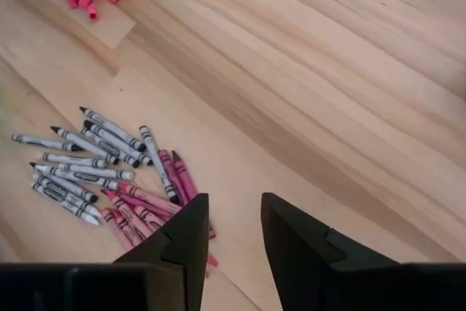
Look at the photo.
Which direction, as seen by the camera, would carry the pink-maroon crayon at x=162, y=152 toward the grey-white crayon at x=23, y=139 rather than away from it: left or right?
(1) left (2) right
(1)
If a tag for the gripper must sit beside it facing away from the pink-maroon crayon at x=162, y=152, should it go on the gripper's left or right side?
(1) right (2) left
(1)
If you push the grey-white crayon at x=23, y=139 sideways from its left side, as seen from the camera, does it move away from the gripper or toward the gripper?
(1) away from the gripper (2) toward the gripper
(2)
